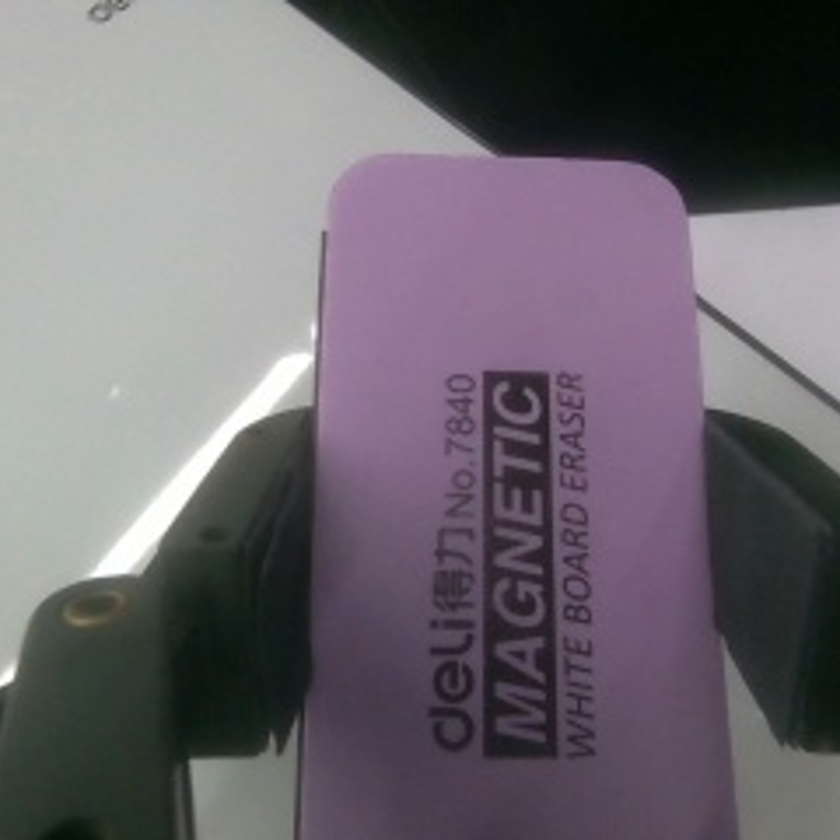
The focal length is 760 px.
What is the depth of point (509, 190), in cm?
9.6
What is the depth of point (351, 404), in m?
0.091
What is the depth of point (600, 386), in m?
0.091
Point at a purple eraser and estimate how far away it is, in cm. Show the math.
Position in the image: (516, 698)
Edges: (316, 498), (701, 498)
Span in the image = 701 - 316 = 385 px
Actual span: about 4.6 cm
Distance = focal length * actual span / span in the image = 760 * 4.6 / 385 = 9.1 cm
